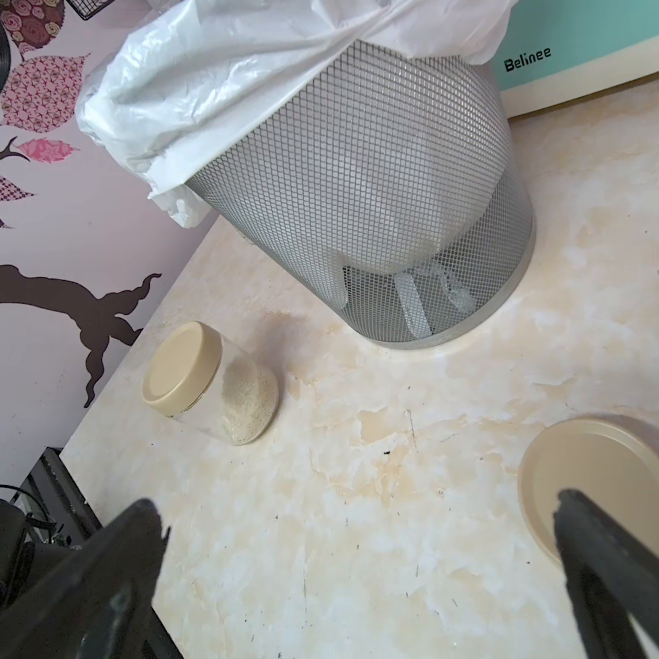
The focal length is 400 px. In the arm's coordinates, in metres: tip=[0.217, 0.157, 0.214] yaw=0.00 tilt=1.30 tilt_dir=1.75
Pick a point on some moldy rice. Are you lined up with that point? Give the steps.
Moldy rice: pixel (248, 406)
Going straight down, the gripper lands at: (563, 633)
Gap right in the picture ≈ -0.230 m
Gap up in the picture ≈ 0.172 m
Picture right, in the arm's axes = (cos(yaw), sin(yaw)) = (cos(0.00), sin(0.00)) = (1.000, 0.000)
Picture up, in the arm's axes = (-sin(yaw), cos(yaw)) = (0.000, 1.000)
Move = gap right · picture right + gap up · picture up = -0.230 · (1.000, 0.000) + 0.172 · (0.000, 1.000) = (-0.230, 0.172) m
New position = tip + move = (0.217, 0.157) + (-0.230, 0.172) = (-0.013, 0.329) m
Distance to move = √((-0.230)² + 0.172²) = 0.287 m
Lined up (within 0.02 m)? 0.287 ≥ 0.02, so no
